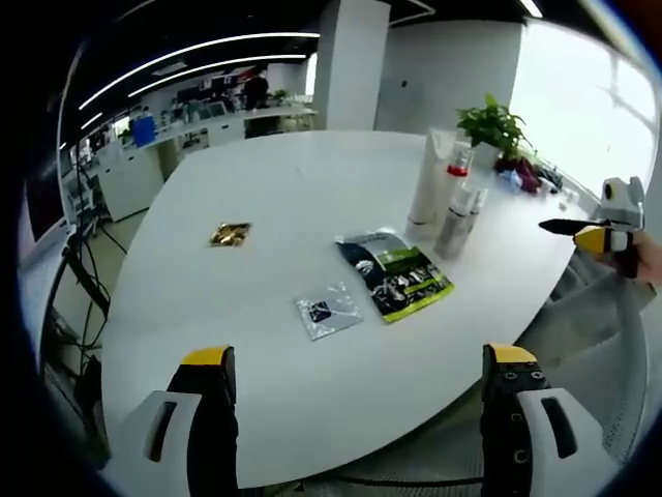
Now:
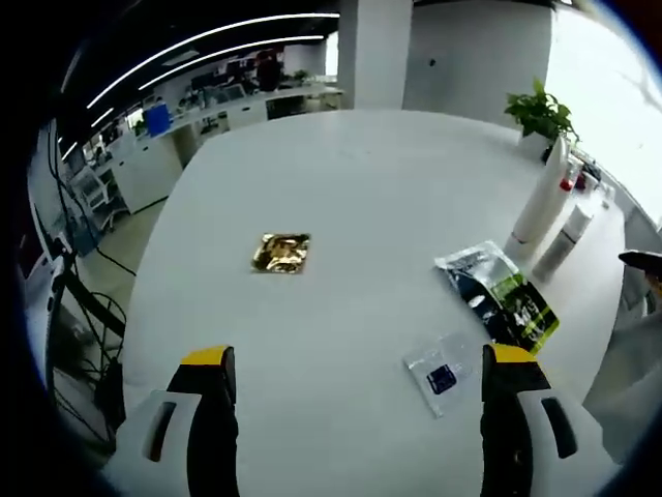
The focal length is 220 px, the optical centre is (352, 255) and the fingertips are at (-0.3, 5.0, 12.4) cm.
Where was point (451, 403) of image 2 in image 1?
[326, 330]
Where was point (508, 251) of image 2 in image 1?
[407, 232]
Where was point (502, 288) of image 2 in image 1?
[390, 257]
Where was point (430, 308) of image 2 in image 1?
[324, 268]
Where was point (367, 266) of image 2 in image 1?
[286, 242]
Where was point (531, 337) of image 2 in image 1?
[415, 294]
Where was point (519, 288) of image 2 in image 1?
[410, 258]
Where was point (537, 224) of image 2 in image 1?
[430, 206]
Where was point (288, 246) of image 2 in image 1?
[235, 230]
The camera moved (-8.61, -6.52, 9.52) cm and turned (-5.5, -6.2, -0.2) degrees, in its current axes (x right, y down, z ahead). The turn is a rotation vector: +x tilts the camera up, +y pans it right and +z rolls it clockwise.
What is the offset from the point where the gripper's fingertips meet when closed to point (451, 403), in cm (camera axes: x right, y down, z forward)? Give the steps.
Match in image 1: (326, 330)
Lens distortion: too large to triangulate
Depth ≈ 14.0 cm
Right of the camera ≈ 8.4 cm
Down from the camera ≈ 12.5 cm
From the fingertips = (right, down, depth) − fingertips = (8.4, 12.5, 14.0) − (-0.3, 5.0, 12.4) = (8.7, 7.5, 1.6) cm
Between the fingers? no
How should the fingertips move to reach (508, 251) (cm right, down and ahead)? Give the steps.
Match in image 1: (407, 232)
Lens distortion: too large to triangulate
Depth ≈ 25.2 cm
Right of the camera ≈ 22.0 cm
Down from the camera ≈ -0.6 cm
From the fingertips = (right, down, depth) − fingertips = (22.0, -0.6, 25.2) − (-0.3, 5.0, 12.4) = (22.3, -5.6, 12.8) cm
Between the fingers? no
